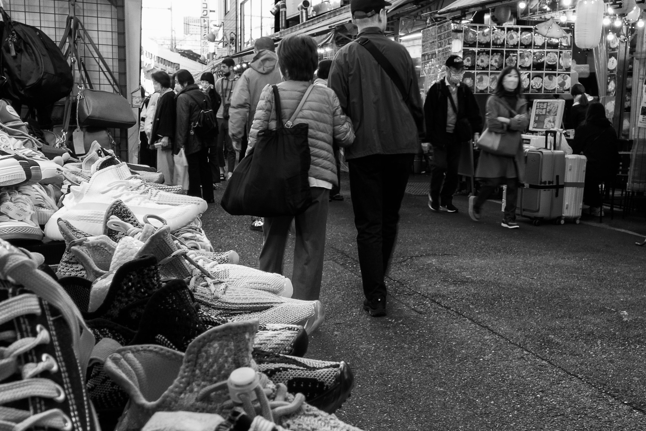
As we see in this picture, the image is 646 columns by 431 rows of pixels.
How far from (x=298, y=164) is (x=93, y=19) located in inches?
57.7

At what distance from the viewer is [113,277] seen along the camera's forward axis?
106 centimetres

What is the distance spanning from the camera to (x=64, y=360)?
744 millimetres

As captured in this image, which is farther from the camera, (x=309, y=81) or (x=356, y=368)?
(x=309, y=81)

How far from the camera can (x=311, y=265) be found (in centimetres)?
422

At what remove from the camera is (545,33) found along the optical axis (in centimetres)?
1115

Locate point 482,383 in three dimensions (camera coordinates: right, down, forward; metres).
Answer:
(0.73, 0.77, 3.20)

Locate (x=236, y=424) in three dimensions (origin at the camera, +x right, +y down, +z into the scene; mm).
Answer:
(-91, 222, 760)

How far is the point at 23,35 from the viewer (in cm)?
374

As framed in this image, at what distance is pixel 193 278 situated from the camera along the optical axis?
1334mm

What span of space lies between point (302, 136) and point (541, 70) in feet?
27.7

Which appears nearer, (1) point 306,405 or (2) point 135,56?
(1) point 306,405

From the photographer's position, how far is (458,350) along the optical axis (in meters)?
3.68

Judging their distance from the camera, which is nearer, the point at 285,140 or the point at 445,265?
the point at 285,140

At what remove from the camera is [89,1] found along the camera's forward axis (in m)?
4.21

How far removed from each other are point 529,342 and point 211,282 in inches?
111

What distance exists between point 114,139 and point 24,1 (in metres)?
0.90

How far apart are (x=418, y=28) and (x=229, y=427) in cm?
1543

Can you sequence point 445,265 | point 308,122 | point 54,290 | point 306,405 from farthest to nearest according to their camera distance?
point 445,265, point 308,122, point 306,405, point 54,290

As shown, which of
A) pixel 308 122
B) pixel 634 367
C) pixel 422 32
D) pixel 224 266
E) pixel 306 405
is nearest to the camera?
pixel 306 405

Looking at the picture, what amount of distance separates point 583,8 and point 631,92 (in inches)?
62.8

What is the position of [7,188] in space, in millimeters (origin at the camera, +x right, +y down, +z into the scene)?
(-925, -78, 2202)

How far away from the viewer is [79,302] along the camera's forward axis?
1.16 meters
